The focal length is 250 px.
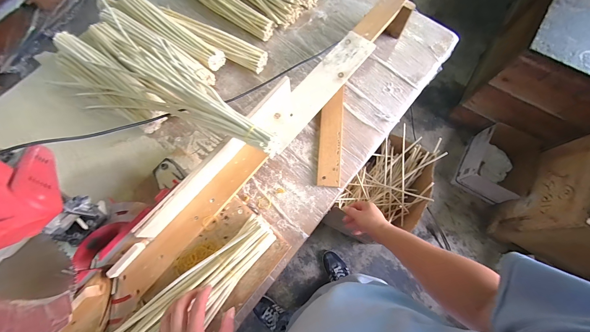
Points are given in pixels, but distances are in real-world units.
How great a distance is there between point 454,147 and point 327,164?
121.5cm

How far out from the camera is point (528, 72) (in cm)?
103.7

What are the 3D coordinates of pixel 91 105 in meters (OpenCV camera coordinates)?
(-0.600, -0.178, 0.740)

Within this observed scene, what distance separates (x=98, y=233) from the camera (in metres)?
0.525

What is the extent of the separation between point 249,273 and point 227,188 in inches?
6.92

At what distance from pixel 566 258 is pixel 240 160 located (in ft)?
4.763

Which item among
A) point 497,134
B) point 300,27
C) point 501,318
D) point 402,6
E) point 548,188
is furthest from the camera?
point 497,134

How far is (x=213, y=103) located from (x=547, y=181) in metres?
1.457

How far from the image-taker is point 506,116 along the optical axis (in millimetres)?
1249

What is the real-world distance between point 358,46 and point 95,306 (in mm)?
780

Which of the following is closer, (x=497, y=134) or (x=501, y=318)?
(x=501, y=318)

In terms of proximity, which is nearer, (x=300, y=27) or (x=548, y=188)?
(x=300, y=27)

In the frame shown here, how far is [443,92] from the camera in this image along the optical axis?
1.538 metres

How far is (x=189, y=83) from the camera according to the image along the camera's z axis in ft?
1.762

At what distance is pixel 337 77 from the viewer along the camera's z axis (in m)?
0.592

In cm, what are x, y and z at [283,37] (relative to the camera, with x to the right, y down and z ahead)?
(-3.5, -40.4, 78.9)

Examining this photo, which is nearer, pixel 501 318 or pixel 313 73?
pixel 501 318

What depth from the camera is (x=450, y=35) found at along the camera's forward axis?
772 millimetres

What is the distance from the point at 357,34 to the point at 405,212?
703mm

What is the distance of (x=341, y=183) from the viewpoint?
65.9cm

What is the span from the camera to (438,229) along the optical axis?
1308 millimetres

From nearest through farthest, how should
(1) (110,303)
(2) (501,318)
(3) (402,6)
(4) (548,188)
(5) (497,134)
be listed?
1. (2) (501,318)
2. (1) (110,303)
3. (3) (402,6)
4. (4) (548,188)
5. (5) (497,134)

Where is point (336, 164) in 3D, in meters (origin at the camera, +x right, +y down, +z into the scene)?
(0.111, -0.005, 0.666)
